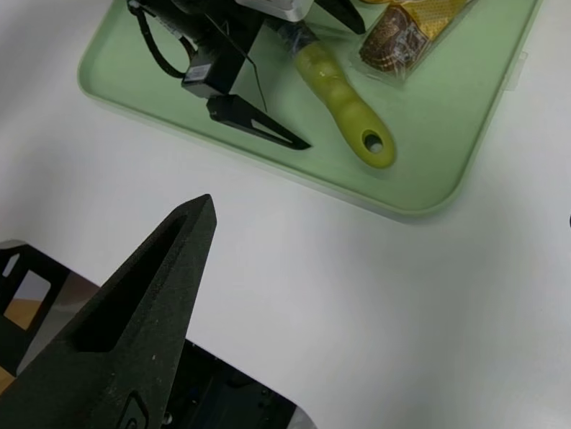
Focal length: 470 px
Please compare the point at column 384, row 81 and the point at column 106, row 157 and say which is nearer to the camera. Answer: I'd say the point at column 384, row 81.
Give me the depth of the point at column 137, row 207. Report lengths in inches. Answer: Estimated at 16.3 inches.
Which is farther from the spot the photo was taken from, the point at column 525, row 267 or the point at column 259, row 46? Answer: the point at column 259, row 46
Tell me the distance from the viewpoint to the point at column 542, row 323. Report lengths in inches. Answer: I'd say 10.1 inches.
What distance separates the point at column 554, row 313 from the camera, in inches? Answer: The depth is 10.1 inches.
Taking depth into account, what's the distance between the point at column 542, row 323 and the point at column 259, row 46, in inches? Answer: They're about 12.0 inches apart.
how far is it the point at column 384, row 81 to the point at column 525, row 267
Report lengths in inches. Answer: Estimated: 6.6 inches.
